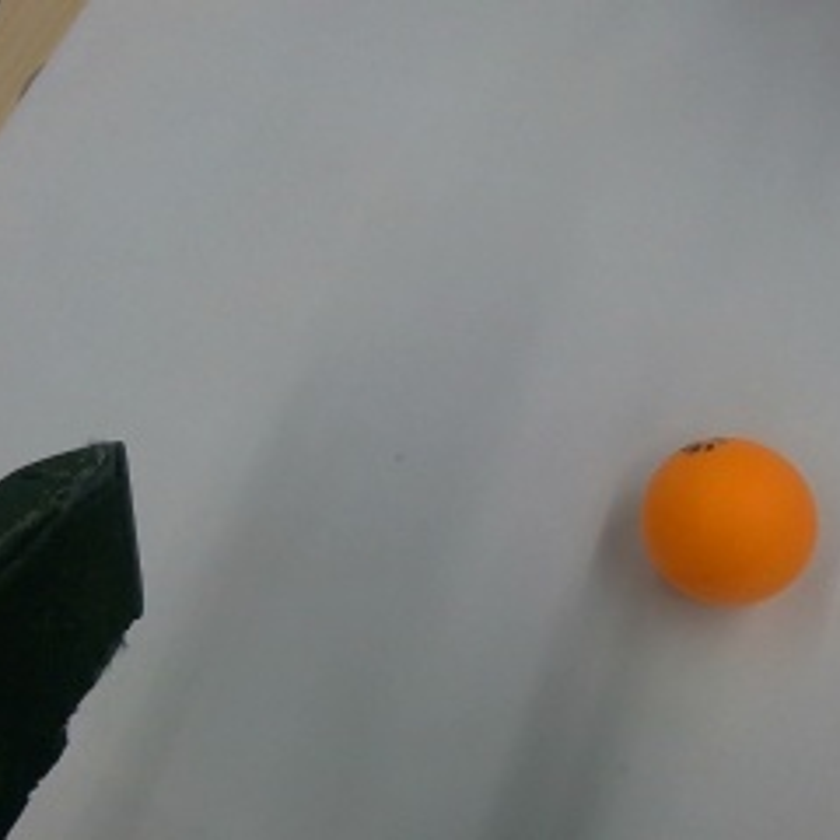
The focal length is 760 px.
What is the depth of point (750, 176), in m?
0.246
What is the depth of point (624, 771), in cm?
18.9
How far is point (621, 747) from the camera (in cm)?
19.2
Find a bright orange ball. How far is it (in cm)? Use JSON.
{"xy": [726, 502], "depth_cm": 17.2}
